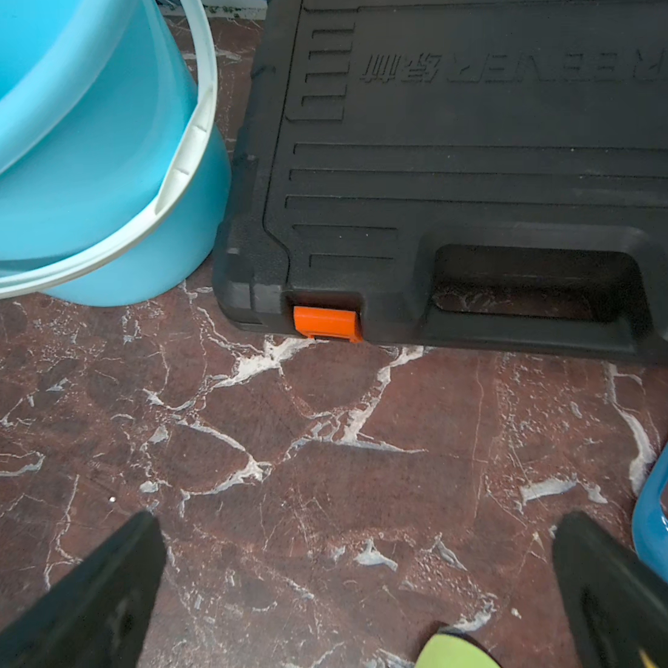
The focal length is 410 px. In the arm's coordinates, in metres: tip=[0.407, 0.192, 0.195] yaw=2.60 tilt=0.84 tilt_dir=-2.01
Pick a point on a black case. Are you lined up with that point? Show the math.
Black case: at (587, 119)
Spot straight below the gripper: (387, 494)
Gap right in the picture ~ 0.121 m
Gap up in the picture ~ 0.191 m
Picture right, in the arm's axes = (cos(yaw), sin(yaw)) = (cos(2.60), sin(2.60)) = (-0.857, 0.516)
Picture up, in the arm's axes = (-sin(yaw), cos(yaw)) = (-0.516, -0.857)
Move = gap right * picture right + gap up * picture up = 0.121 * (-0.857, 0.516) + 0.191 * (-0.516, -0.857) = (-0.202, -0.101) m
New position = tip + move = (0.407, 0.192) + (-0.202, -0.101) = (0.205, 0.091) m
Length of the move = sqrt((-0.202)**2 + (-0.101)**2) = 0.226 m
Lined up (within 0.02 m)? 0.226 >= 0.02, so no
